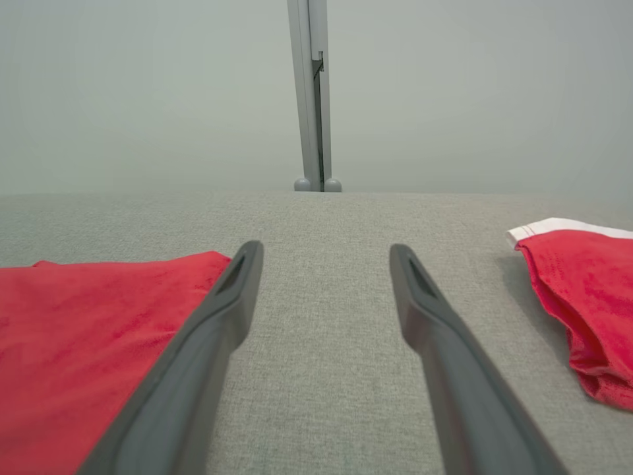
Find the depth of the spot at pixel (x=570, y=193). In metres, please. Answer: 0.653 metres.
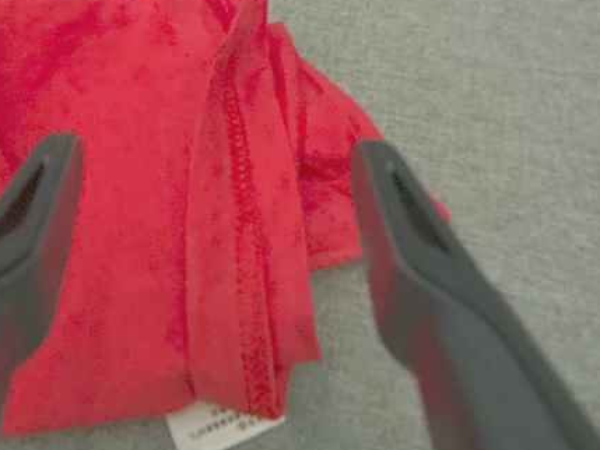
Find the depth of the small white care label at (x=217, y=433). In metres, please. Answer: 0.164 metres.
